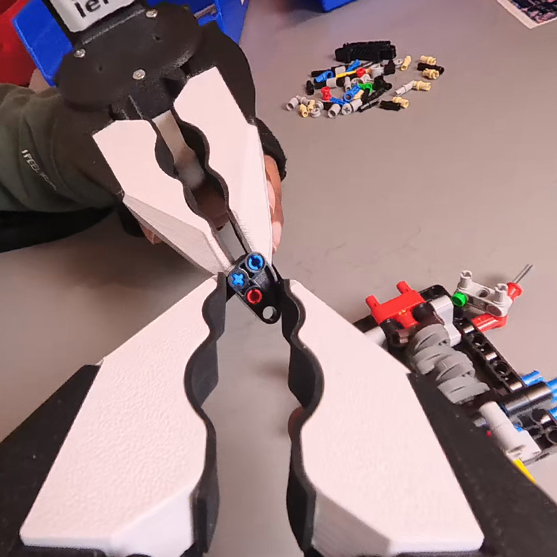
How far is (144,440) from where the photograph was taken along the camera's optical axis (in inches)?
2.93

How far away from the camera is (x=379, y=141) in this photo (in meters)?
0.333

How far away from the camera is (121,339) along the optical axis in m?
0.276

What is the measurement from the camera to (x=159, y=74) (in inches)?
8.33

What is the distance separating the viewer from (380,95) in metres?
0.370

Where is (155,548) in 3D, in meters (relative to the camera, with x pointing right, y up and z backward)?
(-0.019, -0.041, -0.062)

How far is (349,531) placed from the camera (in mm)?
65

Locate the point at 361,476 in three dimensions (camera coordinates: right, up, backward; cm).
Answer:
(1.3, -3.2, -7.0)

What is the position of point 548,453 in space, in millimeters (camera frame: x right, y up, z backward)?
(96, -64, -158)

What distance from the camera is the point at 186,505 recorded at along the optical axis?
65 mm

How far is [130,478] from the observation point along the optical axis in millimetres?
67

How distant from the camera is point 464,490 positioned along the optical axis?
68 mm
